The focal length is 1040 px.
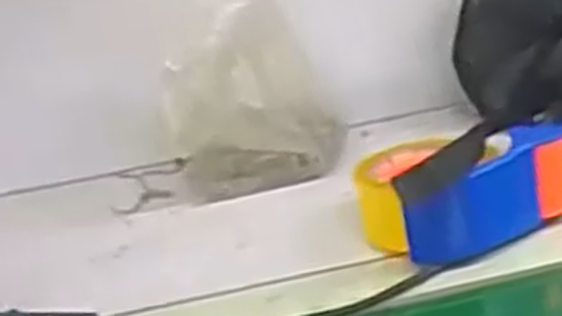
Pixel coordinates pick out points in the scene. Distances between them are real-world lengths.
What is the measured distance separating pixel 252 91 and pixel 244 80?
0.01 meters

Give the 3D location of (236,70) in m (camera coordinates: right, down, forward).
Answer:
(-0.034, -0.068, 0.807)

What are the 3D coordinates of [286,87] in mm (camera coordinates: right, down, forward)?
(4, -58, 856)

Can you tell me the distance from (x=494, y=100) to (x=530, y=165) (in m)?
0.20

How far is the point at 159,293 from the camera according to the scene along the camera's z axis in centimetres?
72.5

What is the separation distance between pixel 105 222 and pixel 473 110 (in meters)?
0.33

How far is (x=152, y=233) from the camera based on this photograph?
80.8cm

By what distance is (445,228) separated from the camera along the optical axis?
72.2 centimetres

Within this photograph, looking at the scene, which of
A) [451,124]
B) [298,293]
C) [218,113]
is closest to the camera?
[298,293]

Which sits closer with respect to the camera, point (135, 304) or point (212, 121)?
point (135, 304)

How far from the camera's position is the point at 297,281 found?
72.5 cm

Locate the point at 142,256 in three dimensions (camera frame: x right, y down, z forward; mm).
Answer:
(-104, 74, 778)

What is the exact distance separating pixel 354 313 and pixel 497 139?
0.17m

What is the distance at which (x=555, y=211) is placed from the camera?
29.05 inches

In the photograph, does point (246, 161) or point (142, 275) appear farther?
point (246, 161)

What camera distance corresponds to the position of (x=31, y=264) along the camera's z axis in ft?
2.58

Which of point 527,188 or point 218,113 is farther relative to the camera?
point 218,113

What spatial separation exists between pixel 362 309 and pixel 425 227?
0.249 ft

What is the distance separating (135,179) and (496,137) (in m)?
0.32

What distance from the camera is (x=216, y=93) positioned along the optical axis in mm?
801

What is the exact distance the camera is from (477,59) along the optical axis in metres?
0.92

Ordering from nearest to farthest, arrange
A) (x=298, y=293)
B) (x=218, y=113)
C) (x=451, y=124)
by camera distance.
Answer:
(x=298, y=293), (x=218, y=113), (x=451, y=124)

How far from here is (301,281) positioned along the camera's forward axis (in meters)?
0.72
